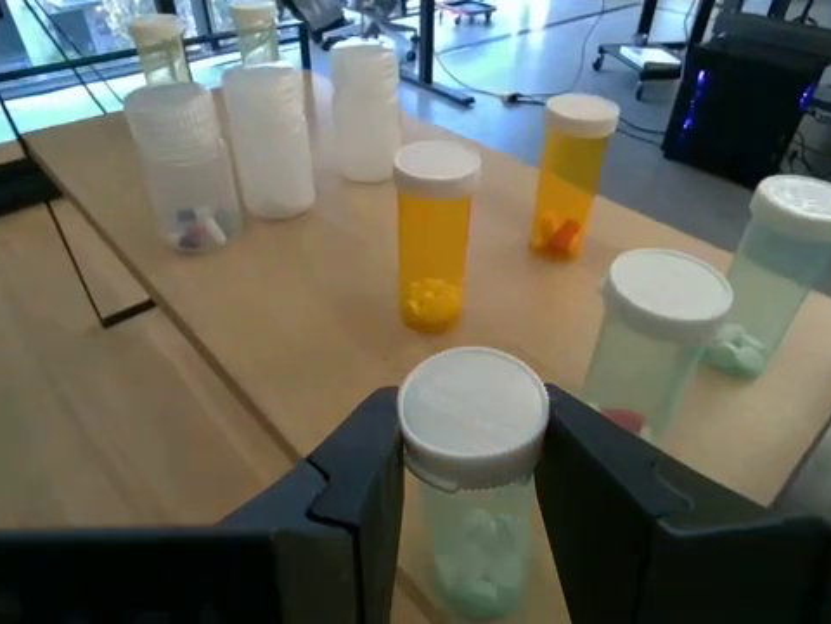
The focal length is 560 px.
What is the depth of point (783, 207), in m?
0.150
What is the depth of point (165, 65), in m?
0.299
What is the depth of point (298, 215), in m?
0.261
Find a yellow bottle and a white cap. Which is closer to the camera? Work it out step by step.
Yellow bottle: at (582, 115), depth ~ 19.7 cm
White cap: at (473, 399), depth ~ 9.5 cm
Depths: 9.5 < 19.7
Closer: white cap
